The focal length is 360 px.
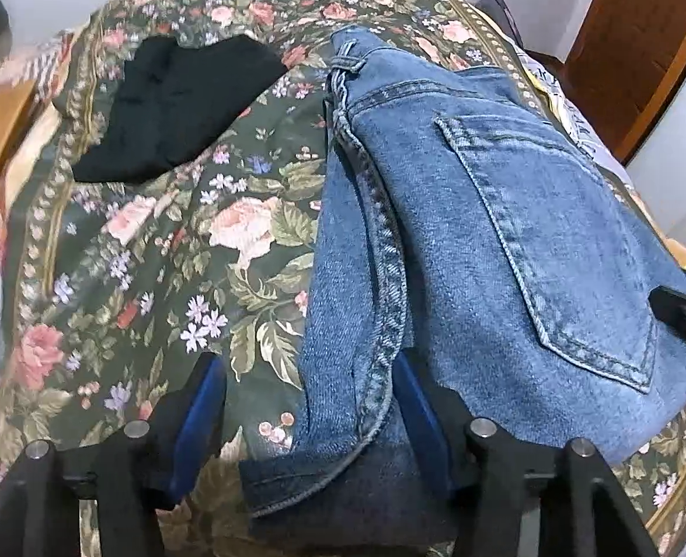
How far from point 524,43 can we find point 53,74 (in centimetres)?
227.2

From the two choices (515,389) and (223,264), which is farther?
(223,264)

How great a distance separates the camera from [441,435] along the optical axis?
0.07 meters

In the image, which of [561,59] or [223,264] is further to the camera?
[561,59]

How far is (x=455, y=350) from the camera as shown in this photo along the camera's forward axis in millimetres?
112

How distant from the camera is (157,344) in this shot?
0.15 meters

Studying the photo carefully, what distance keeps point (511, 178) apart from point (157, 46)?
47.6cm

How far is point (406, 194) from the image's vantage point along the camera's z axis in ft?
0.44

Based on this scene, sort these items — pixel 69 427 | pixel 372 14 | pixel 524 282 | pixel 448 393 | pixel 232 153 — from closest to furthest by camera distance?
pixel 448 393 → pixel 524 282 → pixel 69 427 → pixel 232 153 → pixel 372 14

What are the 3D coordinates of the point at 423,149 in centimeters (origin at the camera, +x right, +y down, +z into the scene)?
(3.5, -5.3, 14.1)

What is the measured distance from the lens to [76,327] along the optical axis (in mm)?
199

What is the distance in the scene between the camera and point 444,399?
8.7cm

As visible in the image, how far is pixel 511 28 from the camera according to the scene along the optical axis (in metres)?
1.27

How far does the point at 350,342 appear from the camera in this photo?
0.12m

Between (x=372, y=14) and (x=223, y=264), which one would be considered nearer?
(x=223, y=264)

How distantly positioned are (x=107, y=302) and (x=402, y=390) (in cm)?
20.9

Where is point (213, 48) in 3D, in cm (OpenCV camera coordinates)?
(-17.6, -32.8, 41.1)

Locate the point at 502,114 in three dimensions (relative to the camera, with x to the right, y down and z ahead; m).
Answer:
(0.083, -0.082, 0.155)

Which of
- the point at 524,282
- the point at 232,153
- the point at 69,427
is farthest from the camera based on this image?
the point at 232,153

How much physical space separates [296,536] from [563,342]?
10.4cm

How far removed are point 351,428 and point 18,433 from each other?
0.670 ft

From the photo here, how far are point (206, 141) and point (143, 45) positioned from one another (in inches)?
9.08

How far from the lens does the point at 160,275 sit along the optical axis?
194 mm
